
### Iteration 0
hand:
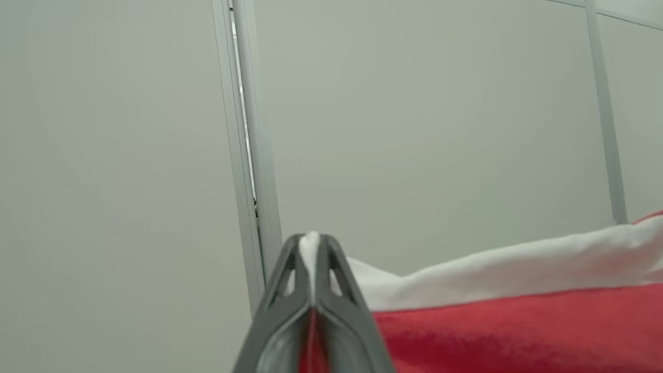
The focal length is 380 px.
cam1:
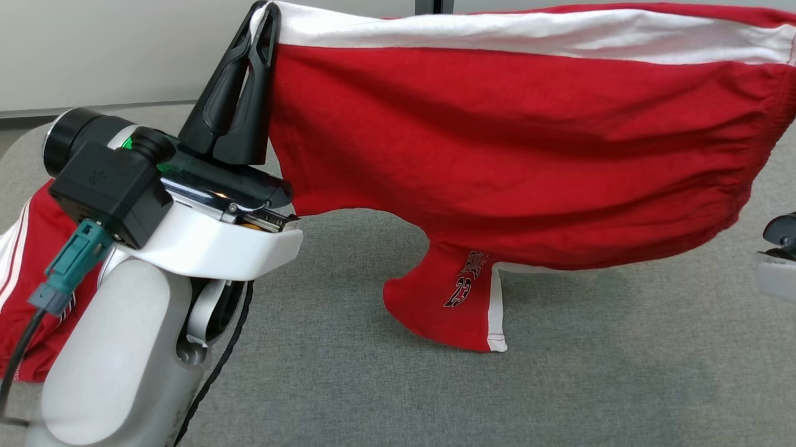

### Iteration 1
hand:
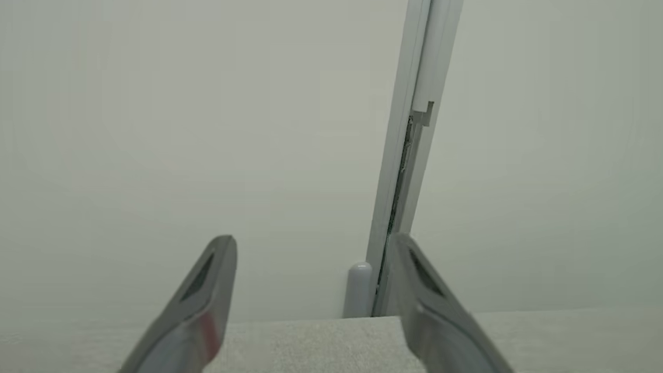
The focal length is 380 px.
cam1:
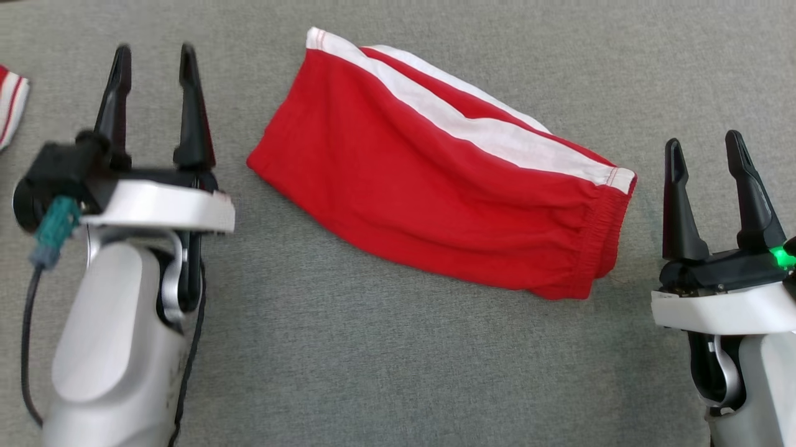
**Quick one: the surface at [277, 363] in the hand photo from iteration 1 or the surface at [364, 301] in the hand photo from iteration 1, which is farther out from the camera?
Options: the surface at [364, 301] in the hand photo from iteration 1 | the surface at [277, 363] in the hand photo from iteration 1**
the surface at [364, 301] in the hand photo from iteration 1


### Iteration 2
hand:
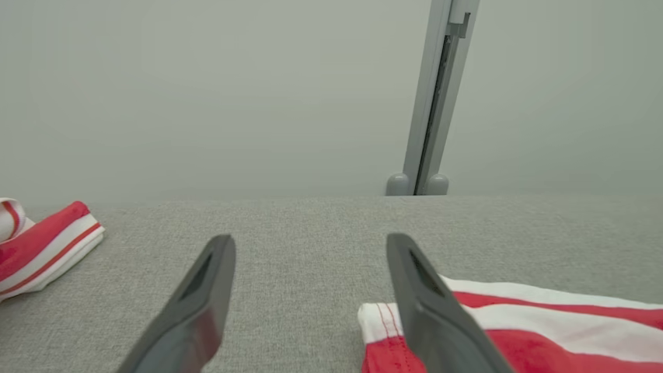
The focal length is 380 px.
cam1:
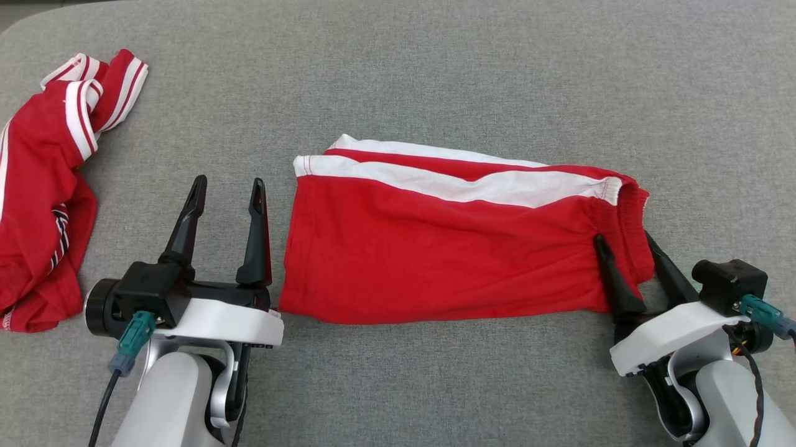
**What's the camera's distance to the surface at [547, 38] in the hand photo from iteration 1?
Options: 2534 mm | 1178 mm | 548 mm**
548 mm

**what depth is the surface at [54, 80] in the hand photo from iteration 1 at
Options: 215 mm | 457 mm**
457 mm

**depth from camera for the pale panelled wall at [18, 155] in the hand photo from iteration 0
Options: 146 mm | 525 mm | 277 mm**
525 mm

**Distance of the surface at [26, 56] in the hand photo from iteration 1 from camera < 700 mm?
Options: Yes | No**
Yes

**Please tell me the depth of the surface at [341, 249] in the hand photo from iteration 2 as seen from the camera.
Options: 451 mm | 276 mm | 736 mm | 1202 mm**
276 mm

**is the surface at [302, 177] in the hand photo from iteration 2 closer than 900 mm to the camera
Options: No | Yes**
Yes

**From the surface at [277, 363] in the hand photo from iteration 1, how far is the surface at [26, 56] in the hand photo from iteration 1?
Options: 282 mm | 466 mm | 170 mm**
466 mm

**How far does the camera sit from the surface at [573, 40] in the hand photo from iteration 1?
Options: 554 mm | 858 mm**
554 mm

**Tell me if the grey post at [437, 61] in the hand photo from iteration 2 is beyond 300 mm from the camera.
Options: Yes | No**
Yes

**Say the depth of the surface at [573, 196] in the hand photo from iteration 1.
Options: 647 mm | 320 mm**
647 mm

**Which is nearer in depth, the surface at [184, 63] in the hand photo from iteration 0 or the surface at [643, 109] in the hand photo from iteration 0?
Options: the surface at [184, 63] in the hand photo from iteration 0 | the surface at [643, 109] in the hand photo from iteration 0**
the surface at [184, 63] in the hand photo from iteration 0

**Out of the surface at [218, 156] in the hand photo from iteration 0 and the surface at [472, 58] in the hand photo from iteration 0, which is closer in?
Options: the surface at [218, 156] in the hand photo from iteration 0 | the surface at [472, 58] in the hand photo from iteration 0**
the surface at [218, 156] in the hand photo from iteration 0

